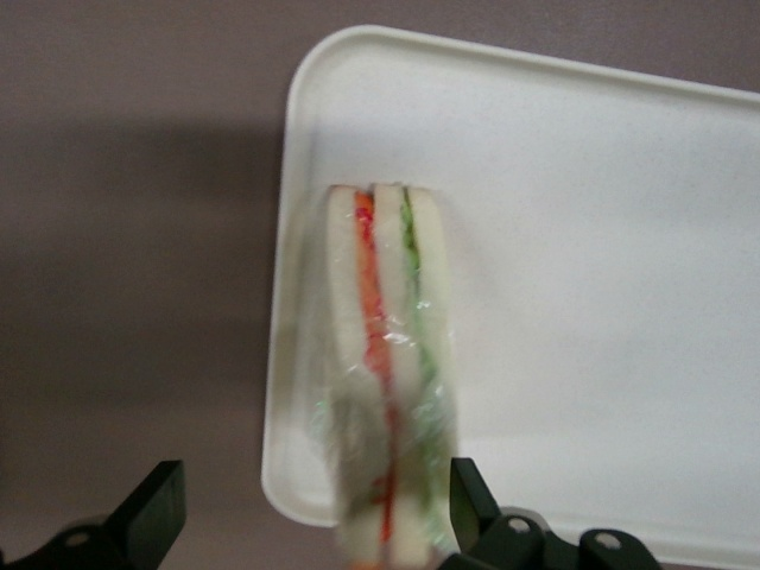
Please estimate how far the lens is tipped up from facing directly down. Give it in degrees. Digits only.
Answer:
20
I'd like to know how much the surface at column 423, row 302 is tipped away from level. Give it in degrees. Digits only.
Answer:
55
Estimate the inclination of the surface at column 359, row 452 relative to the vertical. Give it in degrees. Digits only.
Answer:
58
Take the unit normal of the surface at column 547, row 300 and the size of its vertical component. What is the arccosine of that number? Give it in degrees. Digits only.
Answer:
0
